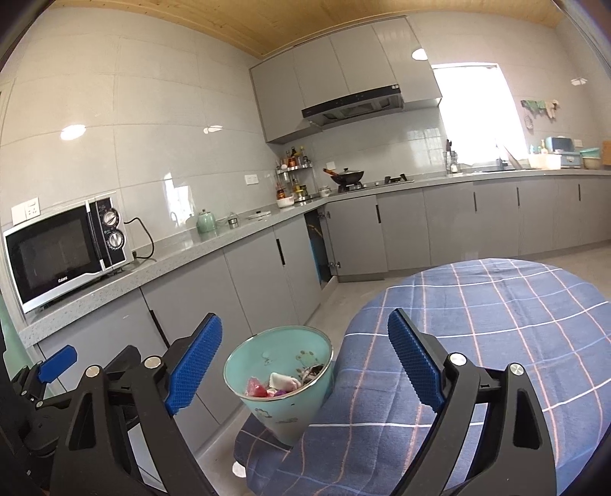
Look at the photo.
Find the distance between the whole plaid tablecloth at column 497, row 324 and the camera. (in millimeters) Approx. 293mm
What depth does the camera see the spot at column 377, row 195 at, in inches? Approx. 69.5in
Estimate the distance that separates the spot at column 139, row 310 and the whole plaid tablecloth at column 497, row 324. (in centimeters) Approx. 87.3cm
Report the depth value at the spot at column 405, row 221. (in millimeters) Approx. 1734mm
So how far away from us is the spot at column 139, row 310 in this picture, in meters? Approx. 0.567m
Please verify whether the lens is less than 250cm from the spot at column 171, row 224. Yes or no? Yes
